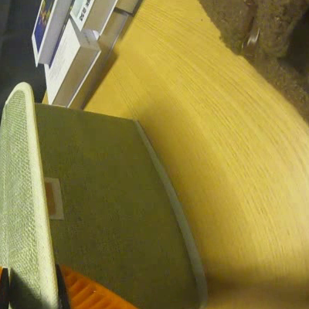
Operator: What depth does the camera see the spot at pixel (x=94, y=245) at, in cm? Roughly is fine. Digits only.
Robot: 17
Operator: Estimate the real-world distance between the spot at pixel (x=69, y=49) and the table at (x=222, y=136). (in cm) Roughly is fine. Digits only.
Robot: 30
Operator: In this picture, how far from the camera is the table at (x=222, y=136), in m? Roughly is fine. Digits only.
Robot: 0.24
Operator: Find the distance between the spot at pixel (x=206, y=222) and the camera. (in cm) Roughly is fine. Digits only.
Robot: 24
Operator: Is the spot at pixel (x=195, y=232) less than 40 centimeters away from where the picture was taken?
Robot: yes
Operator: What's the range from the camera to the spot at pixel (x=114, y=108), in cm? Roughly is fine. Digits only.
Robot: 40
